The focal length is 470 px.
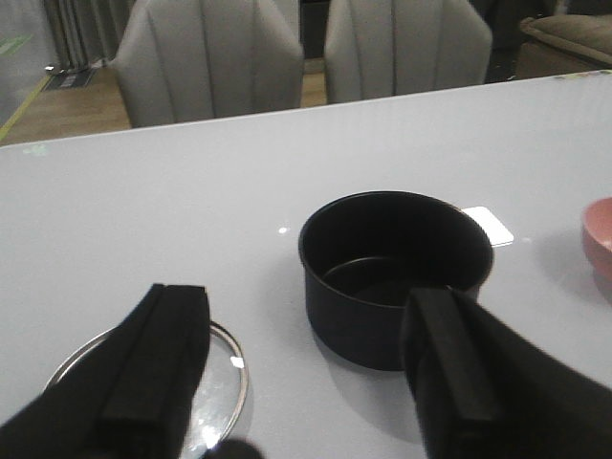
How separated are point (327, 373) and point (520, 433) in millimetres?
349

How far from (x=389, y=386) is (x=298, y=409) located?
0.256 feet

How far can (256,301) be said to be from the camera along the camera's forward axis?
0.485m

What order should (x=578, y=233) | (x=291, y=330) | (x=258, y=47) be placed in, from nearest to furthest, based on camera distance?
1. (x=291, y=330)
2. (x=578, y=233)
3. (x=258, y=47)

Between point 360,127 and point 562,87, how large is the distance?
433 mm

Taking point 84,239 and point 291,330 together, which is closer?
point 291,330

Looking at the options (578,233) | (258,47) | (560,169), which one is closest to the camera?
(578,233)

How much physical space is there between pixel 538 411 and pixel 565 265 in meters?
0.494

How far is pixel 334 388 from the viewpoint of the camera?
398 millimetres

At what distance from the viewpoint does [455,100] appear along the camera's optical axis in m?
0.903

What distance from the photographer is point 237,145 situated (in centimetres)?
78.9

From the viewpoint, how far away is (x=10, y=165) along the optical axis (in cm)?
75.7

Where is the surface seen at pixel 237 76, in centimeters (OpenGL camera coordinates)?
(-17.7, 34.3, -121.5)

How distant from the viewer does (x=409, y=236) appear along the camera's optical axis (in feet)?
1.590

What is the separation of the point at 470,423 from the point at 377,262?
438 millimetres

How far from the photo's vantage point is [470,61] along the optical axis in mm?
1252

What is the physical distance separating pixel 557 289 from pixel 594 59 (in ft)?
4.057

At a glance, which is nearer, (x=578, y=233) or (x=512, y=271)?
(x=512, y=271)

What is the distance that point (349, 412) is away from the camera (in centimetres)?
38.0

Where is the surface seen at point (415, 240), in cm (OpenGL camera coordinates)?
(11.2, -3.1, -48.3)

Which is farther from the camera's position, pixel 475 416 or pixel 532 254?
pixel 532 254

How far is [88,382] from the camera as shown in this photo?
0.079 m

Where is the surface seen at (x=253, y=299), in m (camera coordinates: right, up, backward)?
(-0.055, -0.093, -0.488)
